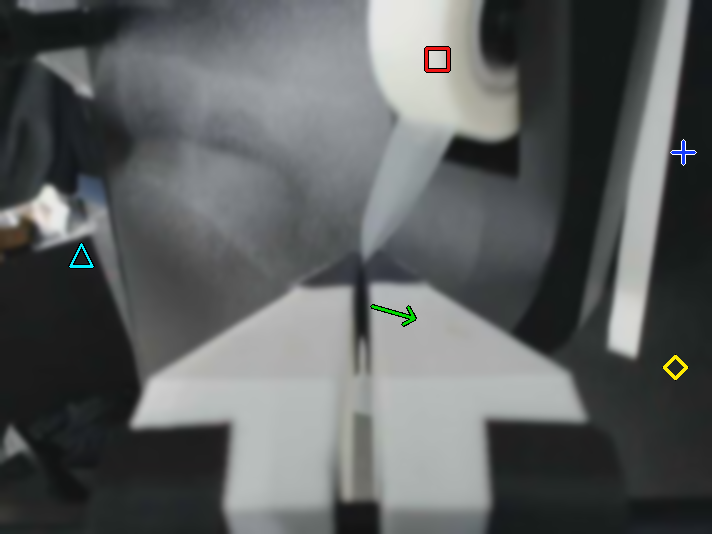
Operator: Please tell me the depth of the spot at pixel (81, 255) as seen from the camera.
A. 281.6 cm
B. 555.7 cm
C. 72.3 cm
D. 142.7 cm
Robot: A
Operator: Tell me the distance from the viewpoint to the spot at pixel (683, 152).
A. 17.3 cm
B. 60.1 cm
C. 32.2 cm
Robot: A
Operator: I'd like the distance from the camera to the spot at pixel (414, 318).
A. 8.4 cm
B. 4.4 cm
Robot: A
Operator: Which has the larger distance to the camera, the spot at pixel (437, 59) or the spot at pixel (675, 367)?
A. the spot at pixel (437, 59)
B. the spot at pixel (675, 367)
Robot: B
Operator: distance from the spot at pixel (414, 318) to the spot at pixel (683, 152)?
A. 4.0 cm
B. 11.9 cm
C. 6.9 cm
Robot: B
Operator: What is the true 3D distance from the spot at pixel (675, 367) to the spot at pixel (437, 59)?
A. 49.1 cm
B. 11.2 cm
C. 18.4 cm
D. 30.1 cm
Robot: B
